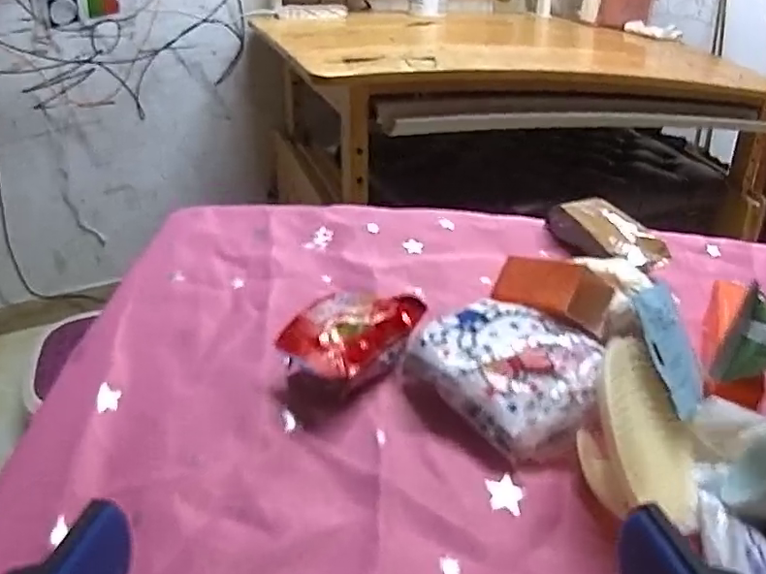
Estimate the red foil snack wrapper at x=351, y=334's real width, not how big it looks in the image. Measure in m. Around 0.053 m across.
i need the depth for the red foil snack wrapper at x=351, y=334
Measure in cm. I'd say 24.0 cm.
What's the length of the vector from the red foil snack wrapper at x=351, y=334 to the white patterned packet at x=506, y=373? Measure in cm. Looks like 6.3 cm.
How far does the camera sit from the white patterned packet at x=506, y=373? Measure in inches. It's about 8.8 in away.
